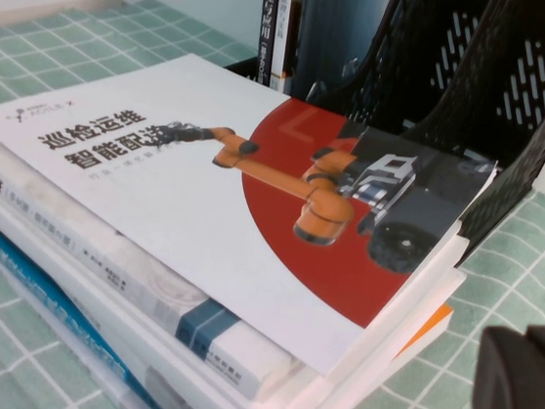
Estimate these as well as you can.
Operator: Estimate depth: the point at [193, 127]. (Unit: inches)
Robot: 17.3 inches
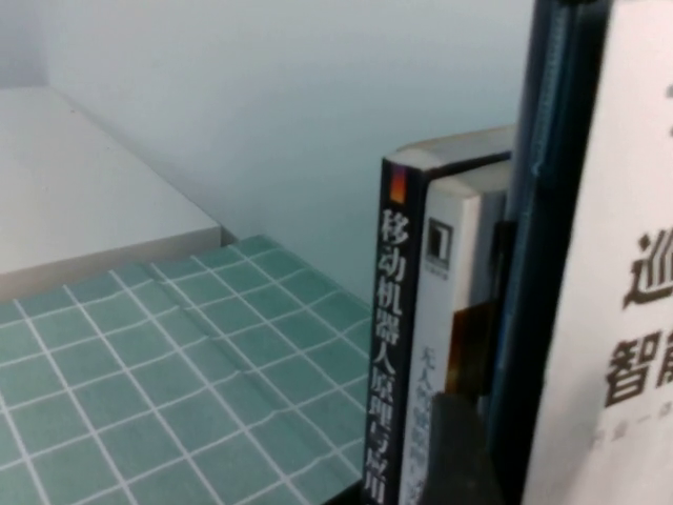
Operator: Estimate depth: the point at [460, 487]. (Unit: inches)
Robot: 3.2 inches
